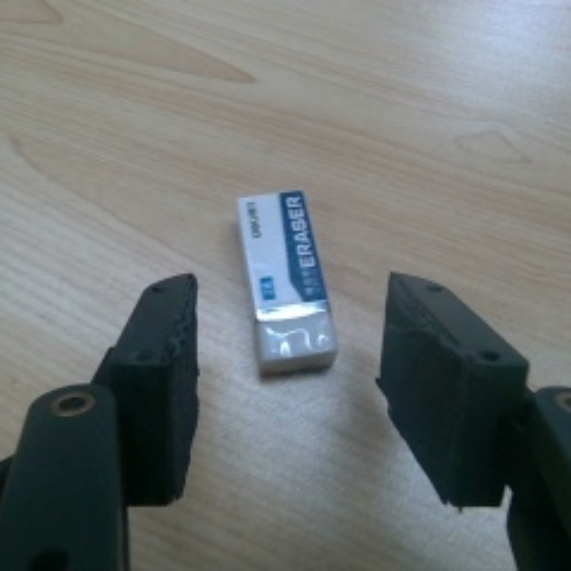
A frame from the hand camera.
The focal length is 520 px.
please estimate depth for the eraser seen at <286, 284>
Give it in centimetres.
Its depth is about 12.0 cm.
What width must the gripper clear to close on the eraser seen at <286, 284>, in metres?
That'd be about 0.017 m.
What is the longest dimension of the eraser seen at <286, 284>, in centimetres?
It comes to about 4.4 cm.
